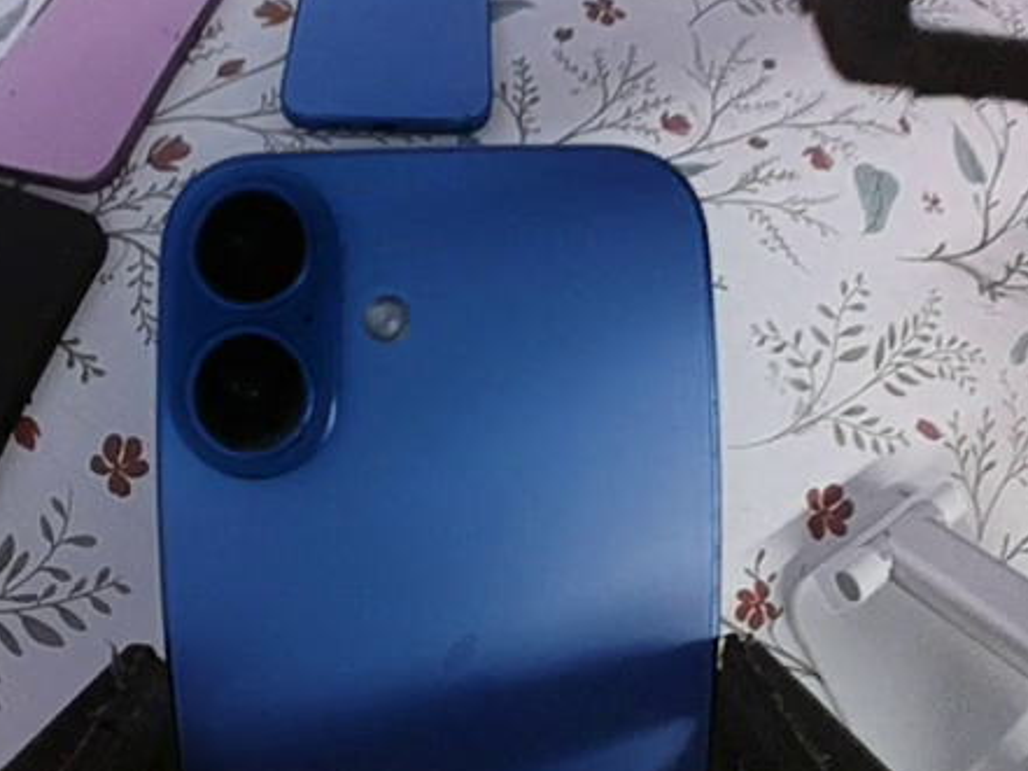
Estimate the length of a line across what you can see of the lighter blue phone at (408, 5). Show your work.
True size ≈ 7.0 cm
Endpoints: (299, 3), (487, 8)
Size in the image = √((487 - 299)² + (8 - 3)²) = 188 px
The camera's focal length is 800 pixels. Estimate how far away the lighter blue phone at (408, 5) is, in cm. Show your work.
Distance = focal length × true size / size in the image = 800 × 7.0 / 188 = 29.8 cm
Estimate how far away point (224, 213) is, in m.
0.097
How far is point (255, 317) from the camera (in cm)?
9.3
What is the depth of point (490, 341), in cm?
9.5
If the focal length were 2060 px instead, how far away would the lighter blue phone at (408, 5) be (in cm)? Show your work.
Distance = focal length × true size / size in the image = 2060 × 7.0 / 188 = 76.7 cm
